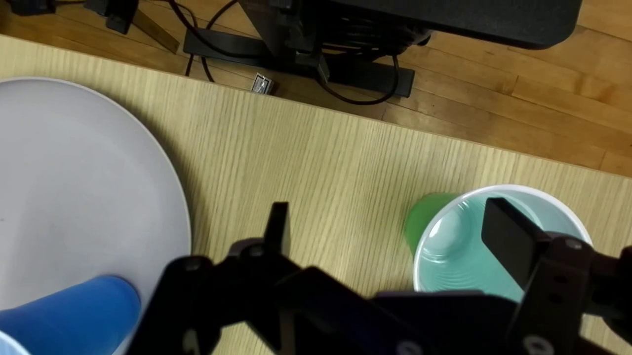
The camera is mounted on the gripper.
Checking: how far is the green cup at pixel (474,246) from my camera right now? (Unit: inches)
The green cup at pixel (474,246) sits about 11.5 in away.

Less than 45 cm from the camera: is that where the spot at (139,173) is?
Yes

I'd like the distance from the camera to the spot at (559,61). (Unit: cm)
Somewhere near 105.5 cm.

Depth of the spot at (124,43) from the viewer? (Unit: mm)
It's about 1144 mm away.

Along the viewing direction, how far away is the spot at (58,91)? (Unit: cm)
31.1 cm or so.

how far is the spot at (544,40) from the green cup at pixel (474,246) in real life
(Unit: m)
About 0.180 m apart.

